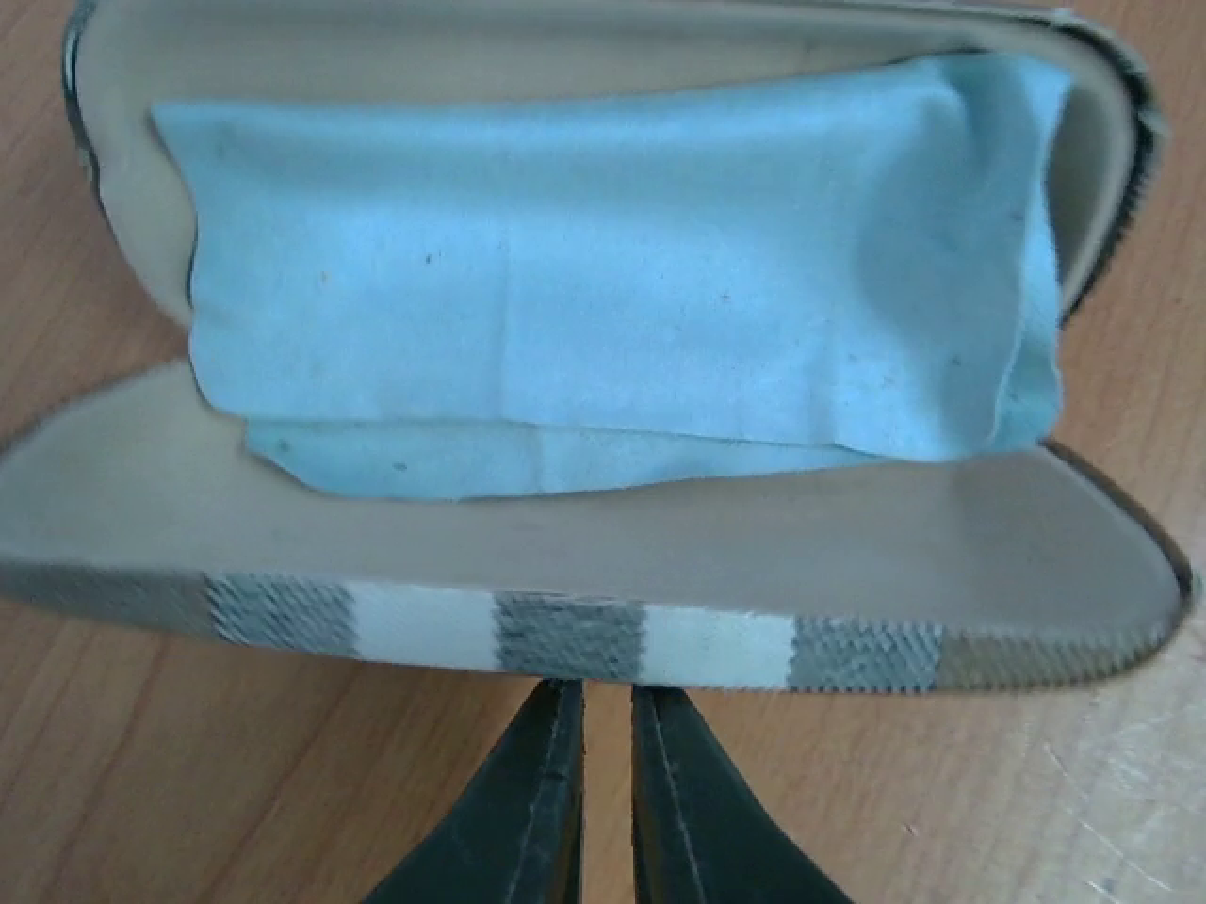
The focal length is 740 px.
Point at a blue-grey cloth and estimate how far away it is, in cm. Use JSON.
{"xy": [794, 274], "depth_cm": 11.5}
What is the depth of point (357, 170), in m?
0.11
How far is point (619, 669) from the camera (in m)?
0.07
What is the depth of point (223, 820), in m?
0.12
